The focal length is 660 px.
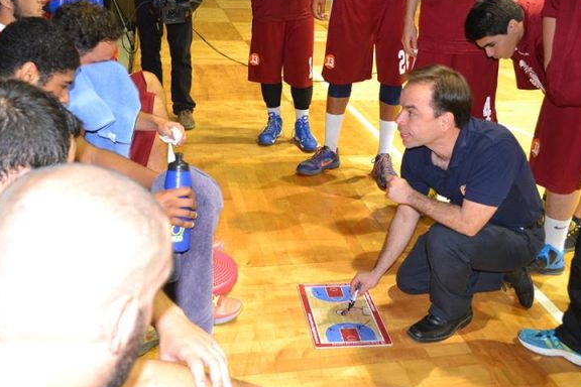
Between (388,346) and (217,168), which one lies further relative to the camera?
(217,168)

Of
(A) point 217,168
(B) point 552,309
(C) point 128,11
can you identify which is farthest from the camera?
(C) point 128,11

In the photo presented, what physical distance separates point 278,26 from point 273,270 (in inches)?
73.0

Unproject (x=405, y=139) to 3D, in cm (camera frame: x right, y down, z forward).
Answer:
(44, -21, 253)

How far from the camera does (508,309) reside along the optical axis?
2.78 metres

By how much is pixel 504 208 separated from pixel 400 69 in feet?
4.78

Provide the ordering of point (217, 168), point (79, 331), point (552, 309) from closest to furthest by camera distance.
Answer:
point (79, 331), point (552, 309), point (217, 168)

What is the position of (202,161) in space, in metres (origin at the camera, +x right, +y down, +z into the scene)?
(-0.53, -0.19, 4.00)

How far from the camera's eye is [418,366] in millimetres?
2410

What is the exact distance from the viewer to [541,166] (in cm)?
296

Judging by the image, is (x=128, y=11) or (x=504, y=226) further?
(x=128, y=11)

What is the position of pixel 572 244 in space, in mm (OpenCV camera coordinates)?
(1357, 244, 3242)

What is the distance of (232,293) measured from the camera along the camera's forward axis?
2.74 meters

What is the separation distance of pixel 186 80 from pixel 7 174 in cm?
332

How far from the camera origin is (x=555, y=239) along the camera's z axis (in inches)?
121

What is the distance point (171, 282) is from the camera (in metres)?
1.99

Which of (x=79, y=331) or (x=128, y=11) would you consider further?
(x=128, y=11)

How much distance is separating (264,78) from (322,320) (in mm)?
2106

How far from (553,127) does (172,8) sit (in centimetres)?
261

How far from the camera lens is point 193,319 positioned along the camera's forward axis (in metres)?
2.03

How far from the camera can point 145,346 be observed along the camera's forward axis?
232cm

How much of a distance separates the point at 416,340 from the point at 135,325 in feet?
5.90

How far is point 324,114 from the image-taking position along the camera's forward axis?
500 cm
